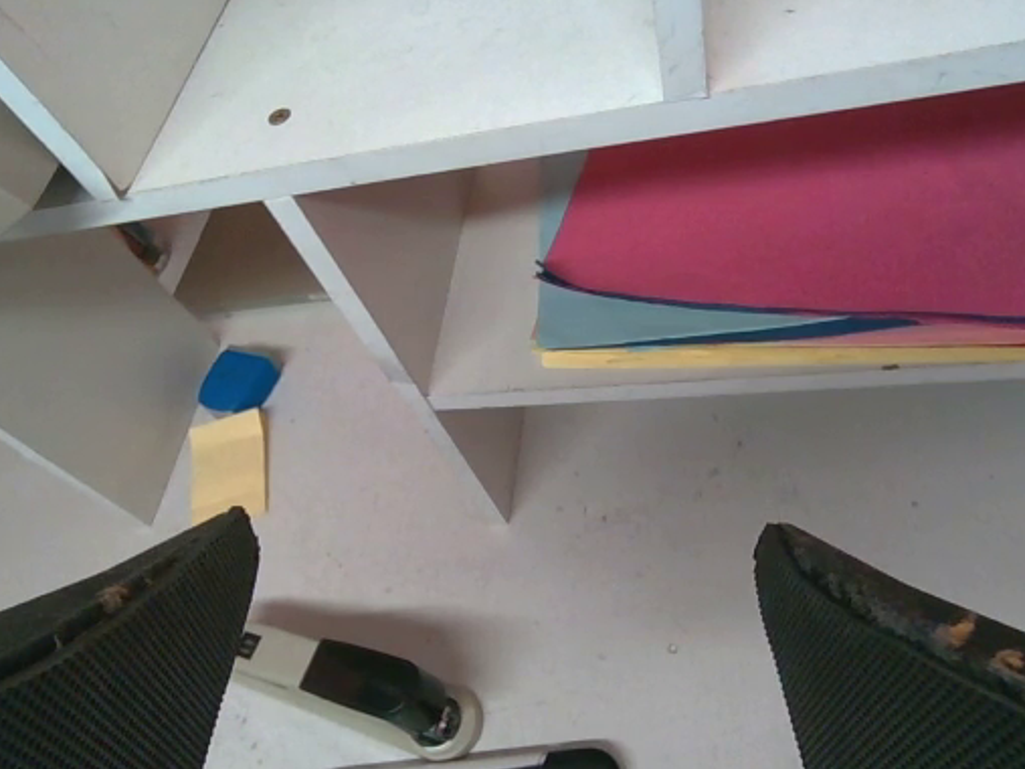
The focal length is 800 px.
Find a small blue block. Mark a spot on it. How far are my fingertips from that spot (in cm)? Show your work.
Where the fingertips would meet: pixel (504, 535), depth ~ 14.9 cm
Small blue block: pixel (239, 383), depth ~ 53.8 cm
Ahead = object depth - fingertip depth = 53.8 - 14.9 = 38.9 cm
Right of the fingertips ~ -18.3 cm
Down from the fingertips ~ -5.7 cm
Total distance = sqrt(ahead**2 + right**2 + down**2) = sqrt(38.9**2 + (-18.3)**2 + (-5.7)**2) = 43.4 cm
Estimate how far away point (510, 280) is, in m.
0.362
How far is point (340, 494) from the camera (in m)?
0.486
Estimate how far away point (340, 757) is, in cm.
40.0
